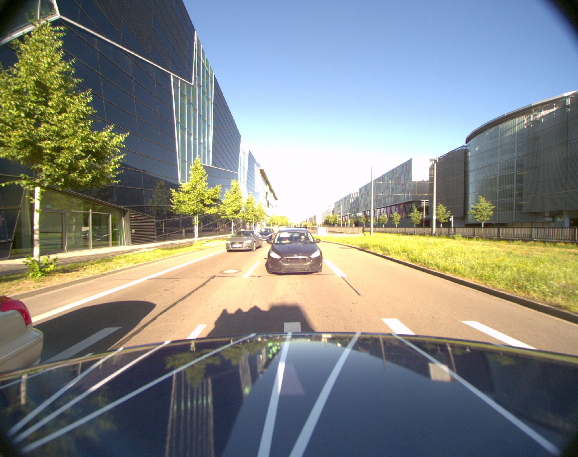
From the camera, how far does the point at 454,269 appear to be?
658 cm

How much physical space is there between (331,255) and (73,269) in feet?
36.9

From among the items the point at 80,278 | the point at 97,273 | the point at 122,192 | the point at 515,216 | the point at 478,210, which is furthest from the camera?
the point at 515,216

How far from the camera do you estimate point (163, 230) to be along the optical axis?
736 inches

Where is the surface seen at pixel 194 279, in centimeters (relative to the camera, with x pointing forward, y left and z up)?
(672, 317, -160)

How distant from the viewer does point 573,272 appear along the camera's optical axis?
6629mm

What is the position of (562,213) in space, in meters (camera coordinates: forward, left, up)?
(35.03, -47.05, 2.98)

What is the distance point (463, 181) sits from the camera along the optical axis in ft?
187

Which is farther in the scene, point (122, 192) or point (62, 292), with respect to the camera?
point (122, 192)

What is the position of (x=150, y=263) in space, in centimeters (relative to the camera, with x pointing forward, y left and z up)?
(930, 640, -150)

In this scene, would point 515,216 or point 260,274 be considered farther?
point 515,216

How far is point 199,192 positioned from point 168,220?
268 inches

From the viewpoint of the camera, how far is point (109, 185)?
706 cm

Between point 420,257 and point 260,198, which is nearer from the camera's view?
point 420,257

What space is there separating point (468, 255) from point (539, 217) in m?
48.9

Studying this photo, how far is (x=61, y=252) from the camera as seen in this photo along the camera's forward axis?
485 inches

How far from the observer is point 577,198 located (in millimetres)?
32266

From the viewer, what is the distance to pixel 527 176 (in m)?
39.5

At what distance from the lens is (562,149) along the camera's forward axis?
3545 centimetres

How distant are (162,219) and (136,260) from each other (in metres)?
10.2

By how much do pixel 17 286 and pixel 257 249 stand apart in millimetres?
11152

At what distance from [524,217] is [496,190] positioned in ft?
24.3

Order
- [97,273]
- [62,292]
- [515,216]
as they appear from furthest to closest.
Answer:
[515,216] → [97,273] → [62,292]
